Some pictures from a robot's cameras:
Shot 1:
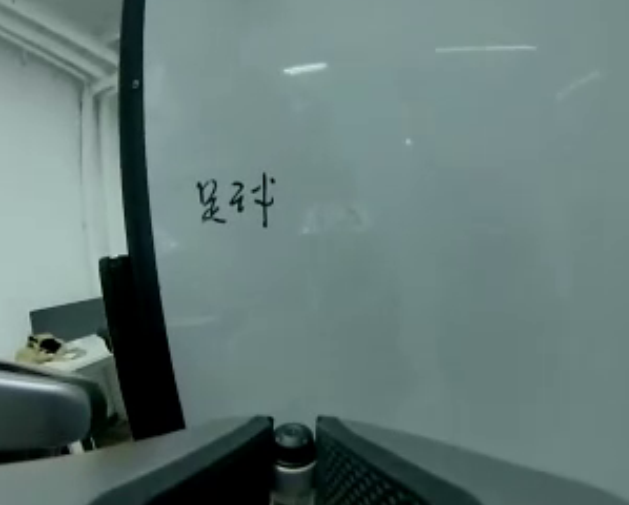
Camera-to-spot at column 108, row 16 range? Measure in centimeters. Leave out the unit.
213.5
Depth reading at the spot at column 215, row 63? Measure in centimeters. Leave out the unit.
17.9
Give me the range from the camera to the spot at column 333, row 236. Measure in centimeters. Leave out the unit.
17.3
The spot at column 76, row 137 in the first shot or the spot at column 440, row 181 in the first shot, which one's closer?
spot at column 440, row 181 in the first shot
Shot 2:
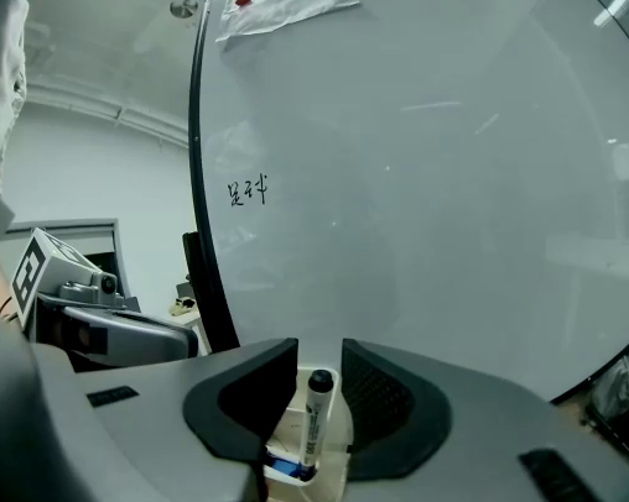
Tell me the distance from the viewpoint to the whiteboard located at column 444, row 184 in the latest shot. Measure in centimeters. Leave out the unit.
12.9
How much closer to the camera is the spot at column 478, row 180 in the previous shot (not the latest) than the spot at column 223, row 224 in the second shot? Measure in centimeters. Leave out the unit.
3.2
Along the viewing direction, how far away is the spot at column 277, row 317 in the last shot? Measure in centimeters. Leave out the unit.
18.5
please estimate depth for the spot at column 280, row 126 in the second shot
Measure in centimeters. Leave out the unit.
16.3
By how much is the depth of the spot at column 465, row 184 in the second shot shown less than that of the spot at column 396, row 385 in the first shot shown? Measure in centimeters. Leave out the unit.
4.6
